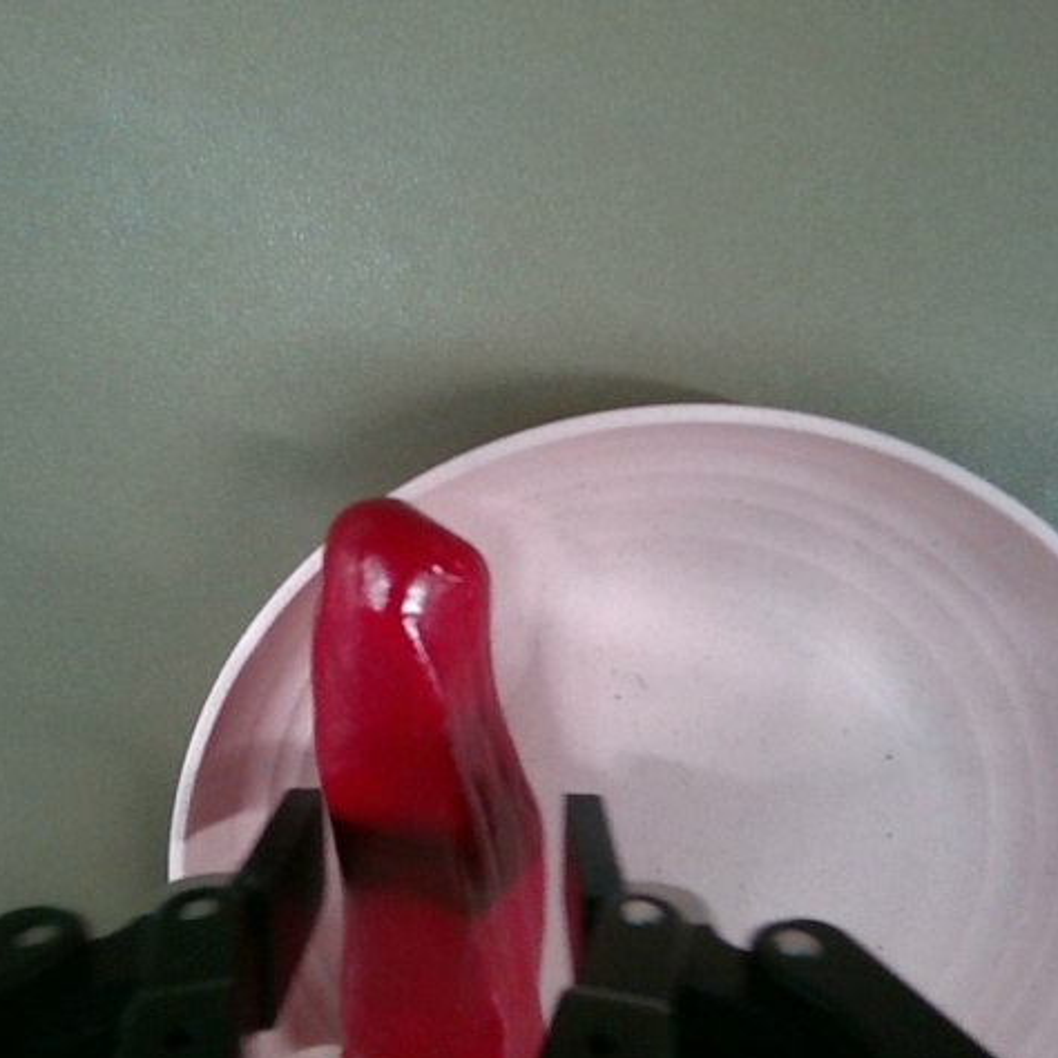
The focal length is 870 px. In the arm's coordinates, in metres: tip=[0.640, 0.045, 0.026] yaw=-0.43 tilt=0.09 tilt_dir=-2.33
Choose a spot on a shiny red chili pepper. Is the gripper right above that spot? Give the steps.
Shiny red chili pepper: pixel (431, 804)
Spot straight below the gripper: (441, 872)
Gap right in the picture ≈ 0.001 m
Gap up in the picture ≈ 0.026 m
Picture right, in the arm's axes = (cos(yaw), sin(yaw)) = (cos(-0.43), sin(-0.43)) = (0.909, -0.417)
Picture up, in the arm's axes = (-sin(yaw), cos(yaw)) = (0.417, 0.909)
Move = gap right × picture right + gap up × picture up = 0.001 × (0.909, -0.417) + 0.026 × (0.417, 0.909) = (0.012, 0.023) m
Target = tip + move = (0.640, 0.045) + (0.012, 0.023) = (0.652, 0.068) m
Length of the move = √(0.012² + 0.023²) = 0.026 m
Lined up (within 0.02 m)? 0.026 ≥ 0.02, so no
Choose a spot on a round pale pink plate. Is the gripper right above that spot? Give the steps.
Round pale pink plate: pixel (853, 697)
Spot straight below the gripper: (441, 872)
Gap right in the picture ≈ 0.084 m
Gap up in the picture ≈ 0.025 m
Picture right, in the arm's axes = (cos(yaw), sin(yaw)) = (cos(-0.43), sin(-0.43)) = (0.909, -0.417)
Picture up, in the arm's axes = (-sin(yaw), cos(yaw)) = (0.417, 0.909)
Move = gap right × picture right + gap up × picture up = 0.084 × (0.909, -0.417) + 0.025 × (0.417, 0.909) = (0.087, -0.012) m
Target = tip + move = (0.640, 0.045) + (0.087, -0.012) = (0.727, 0.033) m
Length of the move = √(0.087² + (-0.012)²) = 0.088 m
Lined up (within 0.02 m)? 0.088 ≥ 0.02, so no
